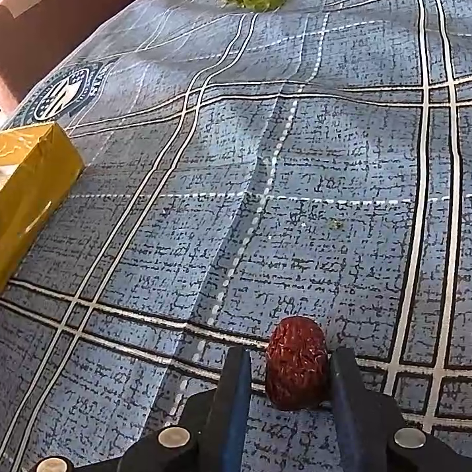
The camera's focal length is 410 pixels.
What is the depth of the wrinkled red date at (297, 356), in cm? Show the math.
Physical size: about 2.9 cm
Edges: (297, 315), (297, 410)
Size in the image = 410 - 315 = 95 px
Depth = focal length * physical size / size in the image = 410 * 2.9 / 95 = 12.5 cm
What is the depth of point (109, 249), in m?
0.196
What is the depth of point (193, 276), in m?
0.166
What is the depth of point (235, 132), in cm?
21.3
